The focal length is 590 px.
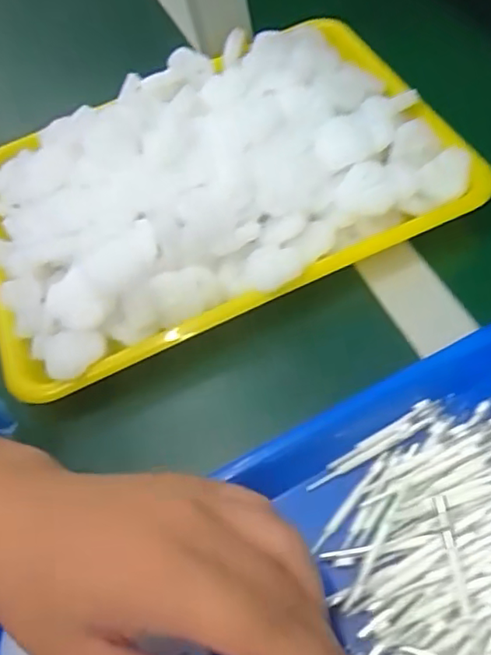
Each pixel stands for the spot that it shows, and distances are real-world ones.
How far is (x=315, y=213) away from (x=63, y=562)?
0.832 ft

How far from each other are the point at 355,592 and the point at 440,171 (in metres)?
0.268

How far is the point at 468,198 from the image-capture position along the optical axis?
0.376 m

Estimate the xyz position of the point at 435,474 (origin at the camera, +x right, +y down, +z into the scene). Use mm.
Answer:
(95, 74, 293)

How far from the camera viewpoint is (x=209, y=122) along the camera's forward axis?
1.329 ft

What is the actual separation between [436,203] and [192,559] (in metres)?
0.276

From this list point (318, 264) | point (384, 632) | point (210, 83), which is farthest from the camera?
point (210, 83)

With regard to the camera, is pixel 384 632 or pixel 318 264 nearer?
pixel 384 632

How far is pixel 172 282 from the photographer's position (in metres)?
0.368

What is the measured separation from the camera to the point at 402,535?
284 millimetres

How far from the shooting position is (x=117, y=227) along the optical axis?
15.14 inches

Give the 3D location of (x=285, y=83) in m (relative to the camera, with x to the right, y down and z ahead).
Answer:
(0.028, -0.168, 0.412)

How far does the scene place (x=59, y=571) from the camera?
0.720ft

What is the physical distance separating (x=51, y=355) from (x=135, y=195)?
0.115m

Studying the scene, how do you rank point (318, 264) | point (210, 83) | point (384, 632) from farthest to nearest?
point (210, 83)
point (318, 264)
point (384, 632)

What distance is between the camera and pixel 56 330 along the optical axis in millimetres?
370

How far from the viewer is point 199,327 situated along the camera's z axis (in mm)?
374

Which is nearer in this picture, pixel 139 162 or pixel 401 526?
pixel 401 526

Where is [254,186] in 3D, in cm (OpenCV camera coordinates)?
(0.6, -9.1, 38.5)

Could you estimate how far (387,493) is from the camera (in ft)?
0.977

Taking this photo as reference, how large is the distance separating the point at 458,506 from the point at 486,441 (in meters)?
0.039

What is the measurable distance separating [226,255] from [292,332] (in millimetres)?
65

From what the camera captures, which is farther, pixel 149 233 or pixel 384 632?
pixel 149 233
